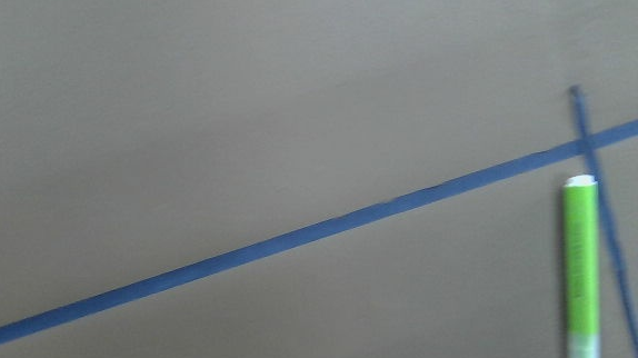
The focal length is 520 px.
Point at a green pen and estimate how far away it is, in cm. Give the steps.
Position in the image: (581, 284)
Endpoints: (563, 283), (599, 282)
Apparent span = √((599 − 563)² + (283 − 282)²) = 36 px
Physical span ≈ 2.2 cm
Depth = focal length × physical span / apparent span = 520 × 2.2 / 36 = 31.8 cm
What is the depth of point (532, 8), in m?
0.329
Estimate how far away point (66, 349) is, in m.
0.312
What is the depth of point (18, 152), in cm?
30.6
